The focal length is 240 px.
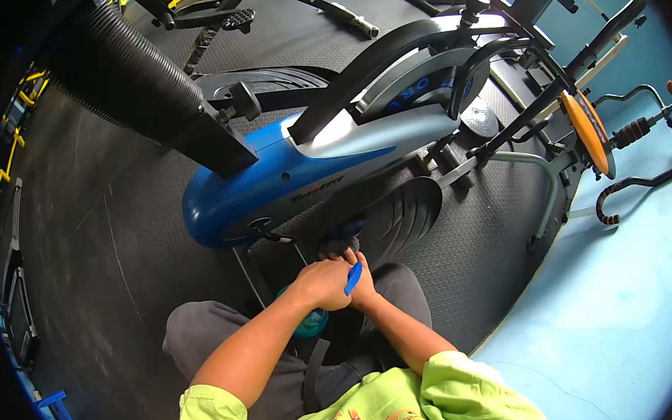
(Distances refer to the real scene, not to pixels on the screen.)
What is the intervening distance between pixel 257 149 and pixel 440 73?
1.293ft

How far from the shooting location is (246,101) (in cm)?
23.4

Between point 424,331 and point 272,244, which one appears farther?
point 272,244

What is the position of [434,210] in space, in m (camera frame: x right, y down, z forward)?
(0.254, -0.001, 0.579)

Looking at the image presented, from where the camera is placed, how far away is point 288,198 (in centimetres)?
43.4

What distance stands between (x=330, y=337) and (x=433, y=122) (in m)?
0.587

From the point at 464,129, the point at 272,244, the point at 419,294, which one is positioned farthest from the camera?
the point at 464,129

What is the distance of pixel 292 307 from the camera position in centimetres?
27.3

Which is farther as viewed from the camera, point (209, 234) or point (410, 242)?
point (410, 242)

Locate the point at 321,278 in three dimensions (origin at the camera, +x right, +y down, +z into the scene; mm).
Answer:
(-20, 95, 325)

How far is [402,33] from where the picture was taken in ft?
0.847

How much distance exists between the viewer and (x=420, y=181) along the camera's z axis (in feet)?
1.896

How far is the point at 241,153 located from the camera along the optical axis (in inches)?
12.34

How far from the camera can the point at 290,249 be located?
2.253ft

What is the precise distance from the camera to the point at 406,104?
0.437 metres

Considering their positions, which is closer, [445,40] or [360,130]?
[445,40]

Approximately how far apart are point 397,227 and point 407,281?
13.7 cm

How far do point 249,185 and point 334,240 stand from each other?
25.1 cm

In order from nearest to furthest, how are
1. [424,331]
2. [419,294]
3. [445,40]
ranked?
1. [445,40]
2. [424,331]
3. [419,294]

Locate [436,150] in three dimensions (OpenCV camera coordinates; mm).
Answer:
(352, -210, 770)

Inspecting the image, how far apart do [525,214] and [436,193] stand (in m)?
0.623

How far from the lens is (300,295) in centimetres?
29.0

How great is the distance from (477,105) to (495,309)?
0.897 metres
